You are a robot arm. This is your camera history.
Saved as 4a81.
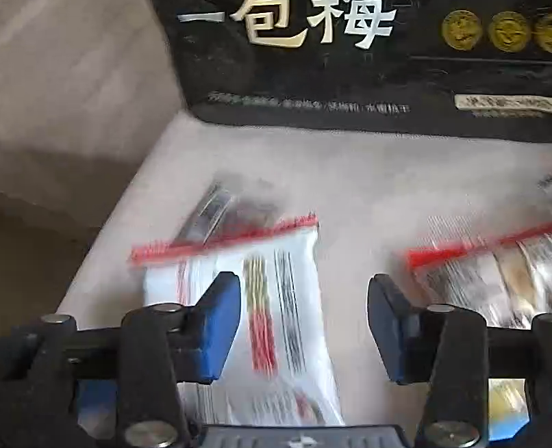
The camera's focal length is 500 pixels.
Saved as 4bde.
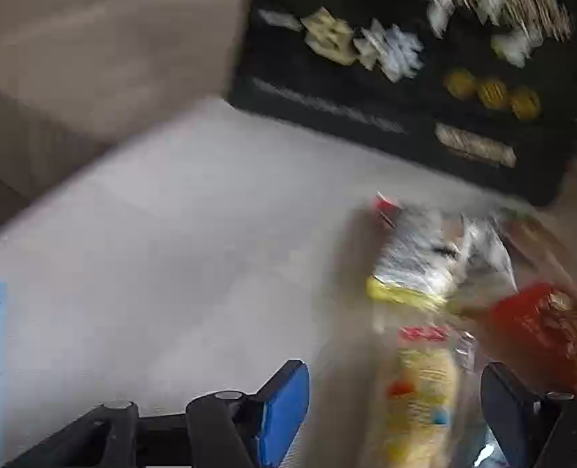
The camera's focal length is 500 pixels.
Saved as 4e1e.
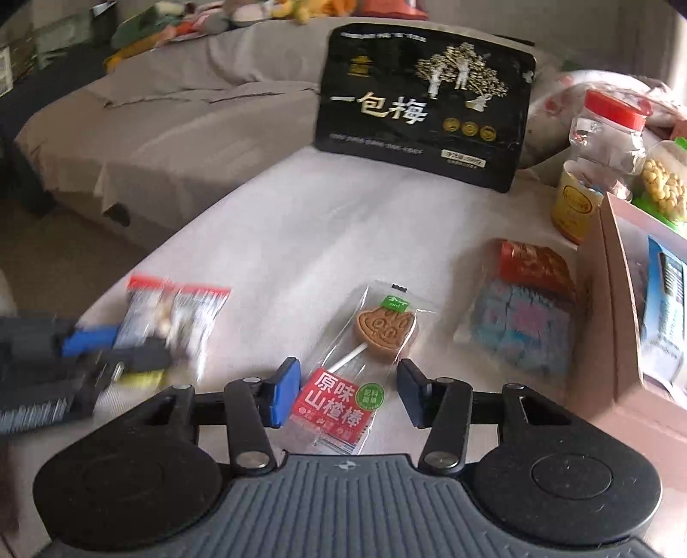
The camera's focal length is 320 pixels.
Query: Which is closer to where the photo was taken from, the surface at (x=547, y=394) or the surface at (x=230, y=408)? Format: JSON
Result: {"result": "surface at (x=230, y=408)"}
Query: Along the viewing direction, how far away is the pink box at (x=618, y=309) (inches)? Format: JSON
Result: {"result_in": 4.9}
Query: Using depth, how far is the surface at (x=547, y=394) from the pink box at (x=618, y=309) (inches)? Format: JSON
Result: {"result_in": 2.5}
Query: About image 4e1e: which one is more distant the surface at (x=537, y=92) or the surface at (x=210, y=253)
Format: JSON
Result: {"result": "surface at (x=537, y=92)"}
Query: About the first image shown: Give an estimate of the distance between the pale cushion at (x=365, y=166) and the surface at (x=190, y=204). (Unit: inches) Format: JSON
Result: {"result_in": 3.7}
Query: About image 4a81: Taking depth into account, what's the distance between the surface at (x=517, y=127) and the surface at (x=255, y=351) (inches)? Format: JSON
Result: {"result_in": 5.8}
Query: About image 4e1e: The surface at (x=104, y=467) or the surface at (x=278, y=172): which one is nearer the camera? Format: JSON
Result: {"result": "surface at (x=104, y=467)"}
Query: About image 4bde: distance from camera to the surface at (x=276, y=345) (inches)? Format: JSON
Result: {"result_in": 8.2}
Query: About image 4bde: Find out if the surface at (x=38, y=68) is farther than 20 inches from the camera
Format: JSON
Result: {"result": true}
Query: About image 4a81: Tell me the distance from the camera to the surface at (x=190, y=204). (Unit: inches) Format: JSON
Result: {"result_in": 10.6}
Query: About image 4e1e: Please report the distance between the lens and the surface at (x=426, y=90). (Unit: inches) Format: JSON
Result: {"result_in": 11.3}
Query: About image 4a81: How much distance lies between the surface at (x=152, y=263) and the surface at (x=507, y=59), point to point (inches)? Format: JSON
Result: {"result_in": 6.8}
